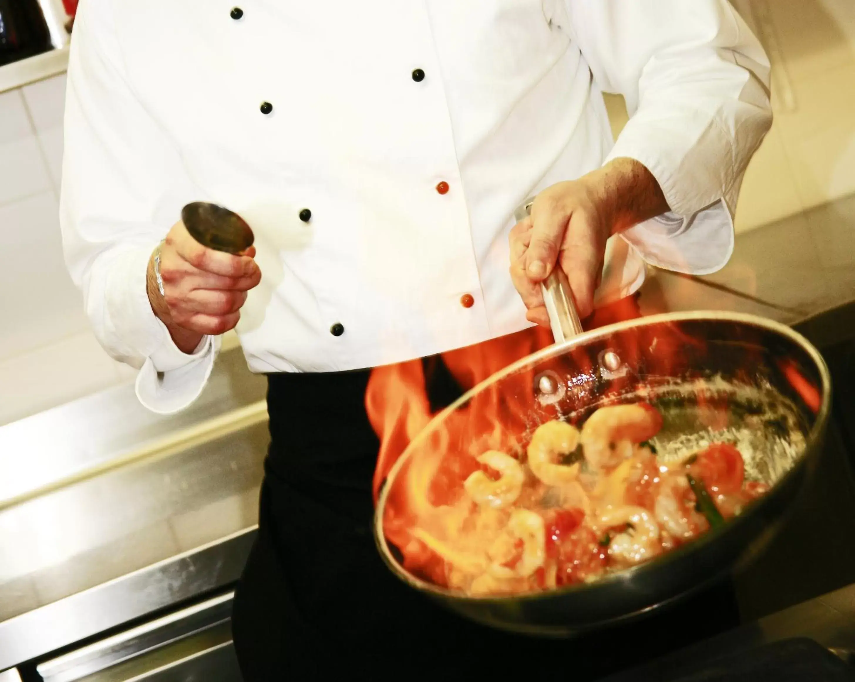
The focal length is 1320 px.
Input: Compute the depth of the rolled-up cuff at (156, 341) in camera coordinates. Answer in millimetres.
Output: 1250
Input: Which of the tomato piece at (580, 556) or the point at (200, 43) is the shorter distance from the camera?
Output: tomato piece at (580, 556)
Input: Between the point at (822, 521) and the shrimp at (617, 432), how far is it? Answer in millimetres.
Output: 548
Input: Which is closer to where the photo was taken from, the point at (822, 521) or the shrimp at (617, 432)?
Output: shrimp at (617, 432)
